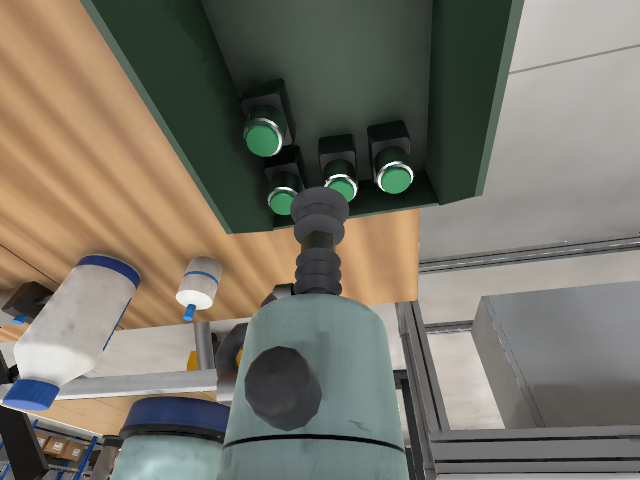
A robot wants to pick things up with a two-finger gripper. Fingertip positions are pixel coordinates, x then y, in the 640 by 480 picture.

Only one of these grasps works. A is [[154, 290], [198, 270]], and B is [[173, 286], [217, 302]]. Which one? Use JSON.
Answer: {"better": "B", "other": "misses"}

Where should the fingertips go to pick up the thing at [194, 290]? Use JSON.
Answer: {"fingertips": [[157, 284], [233, 301]]}

